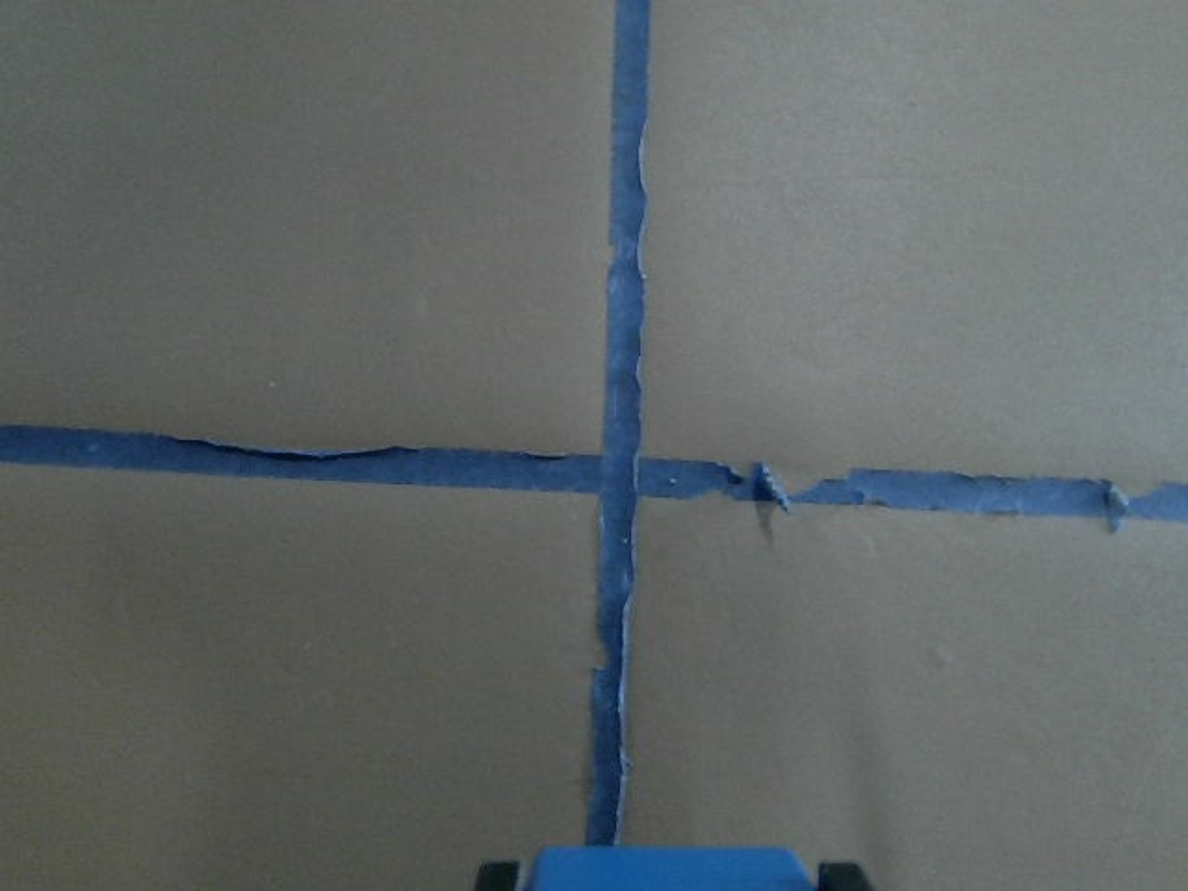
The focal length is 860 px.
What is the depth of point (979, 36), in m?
0.240
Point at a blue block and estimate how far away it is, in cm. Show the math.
Location: (580, 864)
Endpoints: (535, 868), (802, 868)
Size in the image = 802 − 535 = 267 px
Actual size ≈ 4.5 cm
Depth = focal length × actual size ÷ size in the image = 860 × 4.5 ÷ 267 = 14.5 cm
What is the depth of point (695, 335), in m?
0.224
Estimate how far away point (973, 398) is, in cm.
22.2
